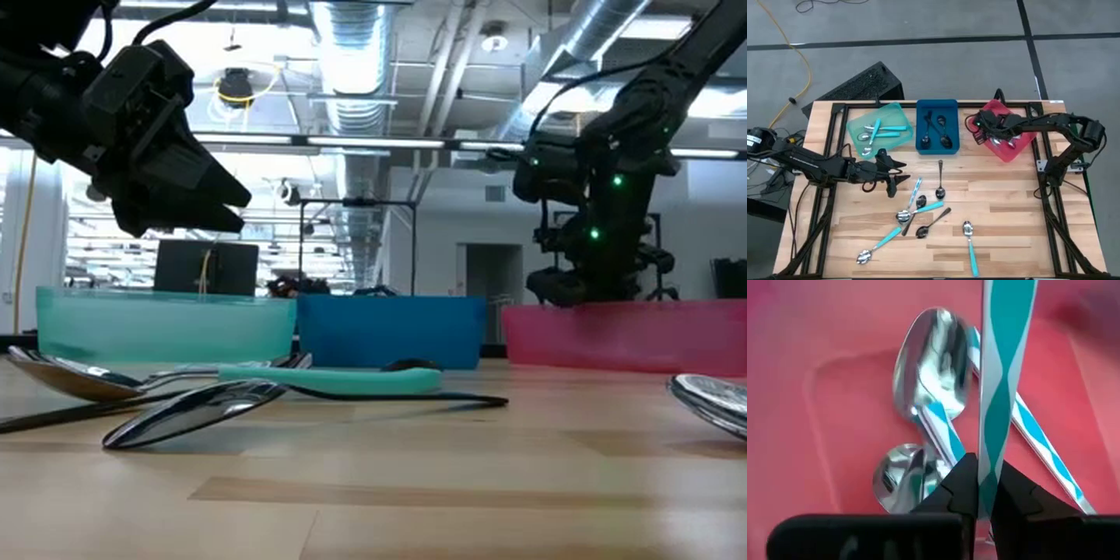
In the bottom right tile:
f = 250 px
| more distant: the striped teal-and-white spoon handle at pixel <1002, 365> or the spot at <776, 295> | The spot at <776, 295> |
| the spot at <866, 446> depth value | 127 mm |
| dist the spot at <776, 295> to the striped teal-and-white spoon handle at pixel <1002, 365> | 140 mm |
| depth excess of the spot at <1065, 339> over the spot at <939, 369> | 37 mm |
